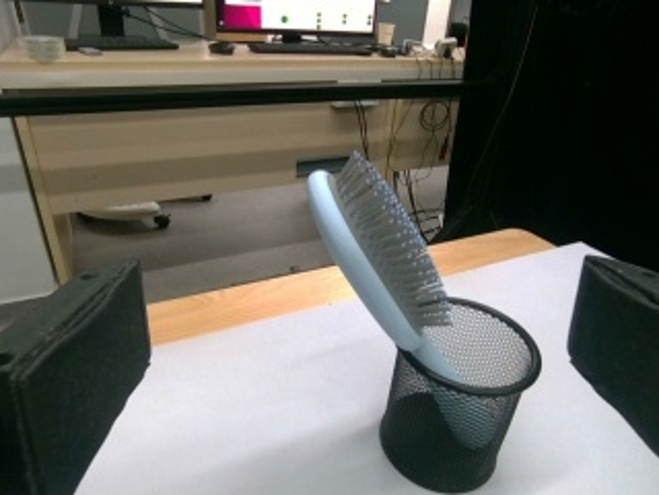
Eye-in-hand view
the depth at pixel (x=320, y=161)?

1.60 metres

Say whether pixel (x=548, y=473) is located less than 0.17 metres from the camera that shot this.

no

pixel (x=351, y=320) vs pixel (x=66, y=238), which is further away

pixel (x=66, y=238)

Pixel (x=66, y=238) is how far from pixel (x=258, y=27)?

1.02 metres

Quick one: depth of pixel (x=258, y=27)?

1.59 metres

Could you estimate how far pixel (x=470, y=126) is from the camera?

1.44 metres

